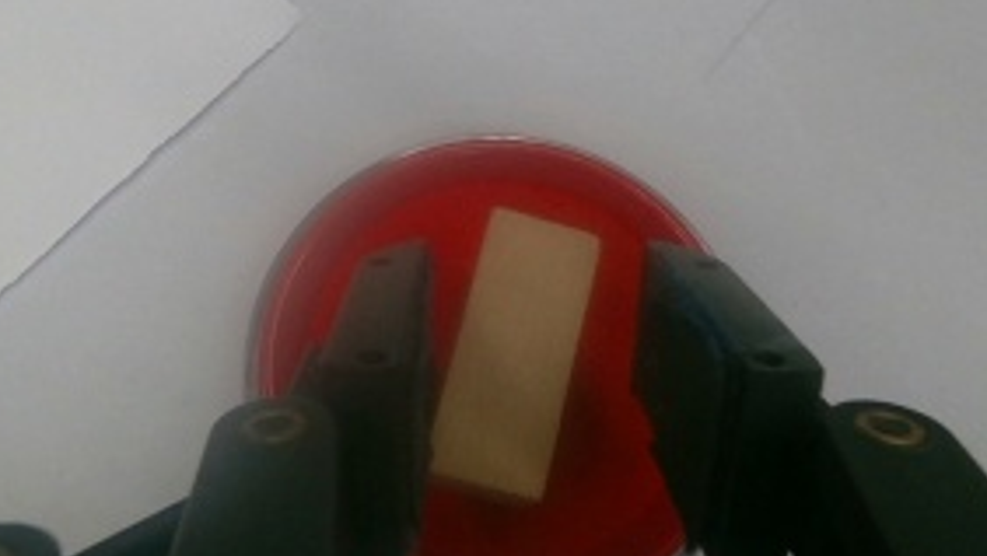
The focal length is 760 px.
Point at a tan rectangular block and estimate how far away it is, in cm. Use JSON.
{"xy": [516, 351], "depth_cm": 9.6}
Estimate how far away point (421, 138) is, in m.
0.146
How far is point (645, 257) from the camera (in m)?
0.099
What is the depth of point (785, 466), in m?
0.073
